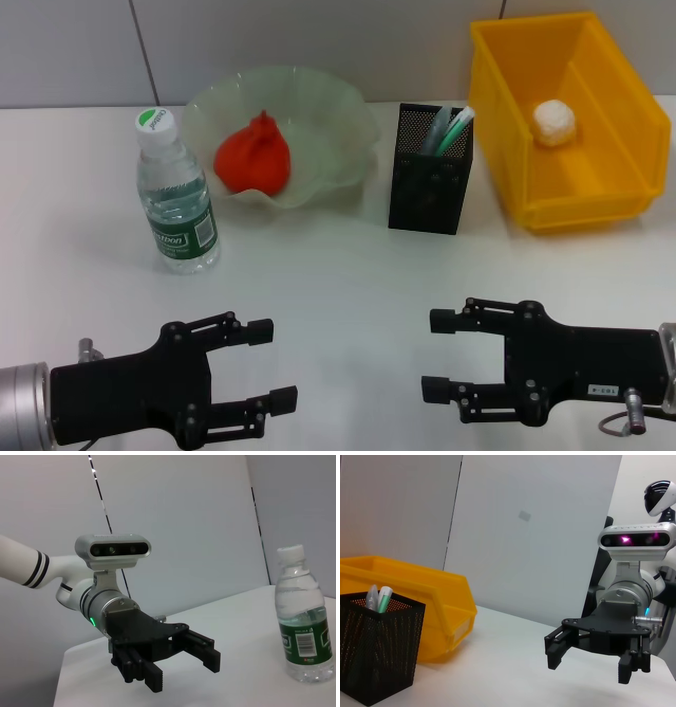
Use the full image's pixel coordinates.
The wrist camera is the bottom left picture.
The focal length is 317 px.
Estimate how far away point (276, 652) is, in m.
0.530
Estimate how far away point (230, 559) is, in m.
0.902
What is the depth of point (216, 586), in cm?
90.4
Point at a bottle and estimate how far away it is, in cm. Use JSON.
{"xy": [304, 622], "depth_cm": 40.0}
